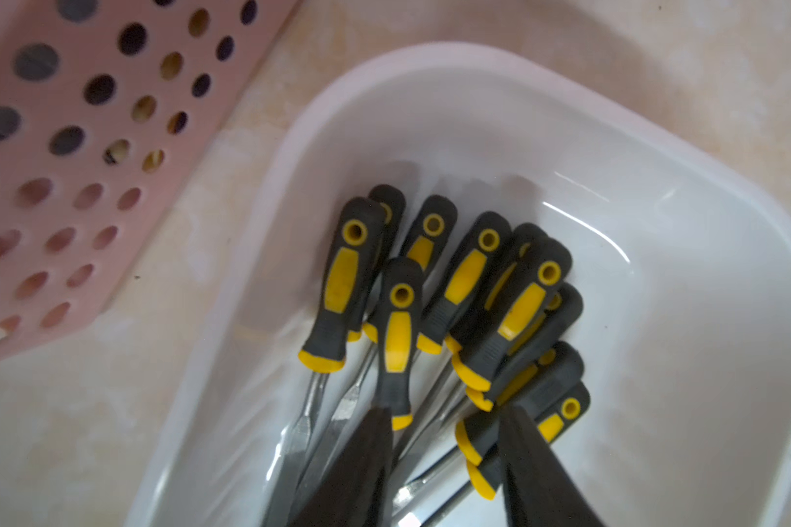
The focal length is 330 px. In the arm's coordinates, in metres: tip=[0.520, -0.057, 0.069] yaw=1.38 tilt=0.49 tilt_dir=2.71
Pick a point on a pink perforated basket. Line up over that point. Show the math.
Pink perforated basket: pixel (70, 127)
Where the gripper would land: (428, 357)
Gap right in the image ≈ -0.093 m
Gap up in the image ≈ 0.077 m
Image right, in the arm's axes = (cos(yaw), sin(yaw)) = (cos(1.38), sin(1.38)) = (0.190, 0.982)
Image up, in the arm's axes = (-sin(yaw), cos(yaw)) = (-0.982, 0.190)
Move = gap right × image right + gap up × image up = -0.093 × (0.190, 0.982) + 0.077 × (-0.982, 0.190) = (-0.093, -0.077) m
Goal = tip + move = (0.520, -0.057) + (-0.093, -0.077) = (0.427, -0.134) m
Length of the move = √((-0.093)² + (-0.077)²) = 0.121 m
Lined up to begin with (within 0.02 m)? 0.121 ≥ 0.02, so no
